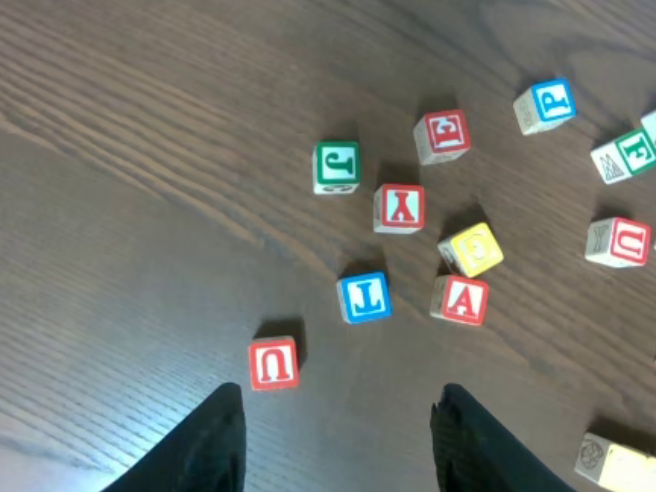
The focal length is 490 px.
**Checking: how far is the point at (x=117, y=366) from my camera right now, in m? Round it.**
About 0.34 m.

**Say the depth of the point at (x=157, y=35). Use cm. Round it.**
Approximately 37 cm.

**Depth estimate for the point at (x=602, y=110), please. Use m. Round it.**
0.40 m from the camera.

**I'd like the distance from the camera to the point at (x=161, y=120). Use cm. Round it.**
That's 36 cm.

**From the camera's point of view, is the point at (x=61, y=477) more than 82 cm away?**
no

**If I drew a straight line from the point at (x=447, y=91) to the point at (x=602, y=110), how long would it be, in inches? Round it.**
The distance is about 5 in.

